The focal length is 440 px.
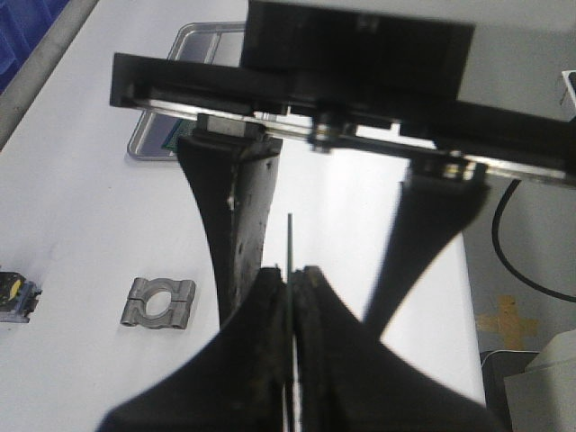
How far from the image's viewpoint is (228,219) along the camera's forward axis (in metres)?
0.143

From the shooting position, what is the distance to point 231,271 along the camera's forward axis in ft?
0.492

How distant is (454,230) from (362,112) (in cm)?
4.3

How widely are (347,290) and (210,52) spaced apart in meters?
0.365

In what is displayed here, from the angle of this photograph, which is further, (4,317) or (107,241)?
(107,241)

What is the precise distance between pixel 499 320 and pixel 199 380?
1.073 metres

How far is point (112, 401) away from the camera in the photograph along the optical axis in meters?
0.325

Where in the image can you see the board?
(290, 238)

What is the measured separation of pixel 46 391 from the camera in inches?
13.21

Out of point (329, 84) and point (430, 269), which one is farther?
point (430, 269)

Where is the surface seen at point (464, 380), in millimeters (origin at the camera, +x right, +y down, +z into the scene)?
(119, 125, 302)

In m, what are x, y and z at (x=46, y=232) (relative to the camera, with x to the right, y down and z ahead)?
(-0.232, 0.035, 0.426)

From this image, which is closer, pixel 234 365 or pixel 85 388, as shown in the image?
pixel 234 365

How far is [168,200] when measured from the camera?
16.95 inches

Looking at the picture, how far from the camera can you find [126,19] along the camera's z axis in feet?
2.093

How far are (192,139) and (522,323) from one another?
3.446 feet

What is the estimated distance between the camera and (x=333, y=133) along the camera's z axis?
138 millimetres

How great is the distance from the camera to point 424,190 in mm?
126
